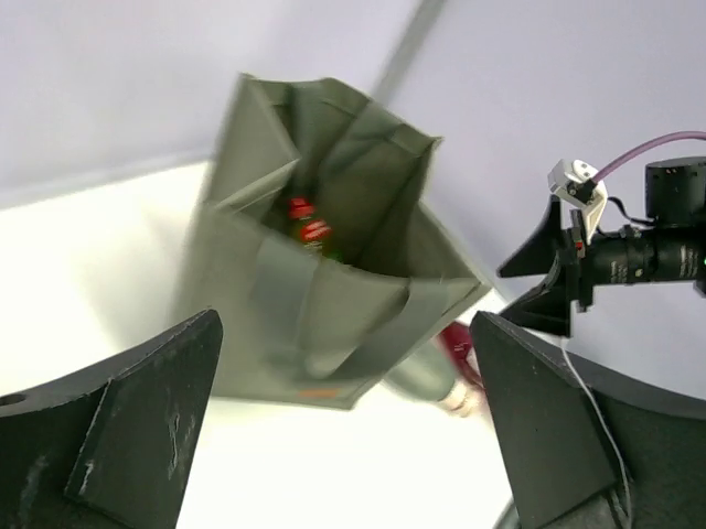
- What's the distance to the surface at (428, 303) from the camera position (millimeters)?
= 358
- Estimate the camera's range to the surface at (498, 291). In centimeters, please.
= 86.3
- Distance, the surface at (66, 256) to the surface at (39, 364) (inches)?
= 5.6
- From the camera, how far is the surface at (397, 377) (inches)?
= 23.4
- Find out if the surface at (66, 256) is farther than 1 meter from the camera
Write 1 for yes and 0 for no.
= 0
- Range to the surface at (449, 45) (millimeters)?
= 811
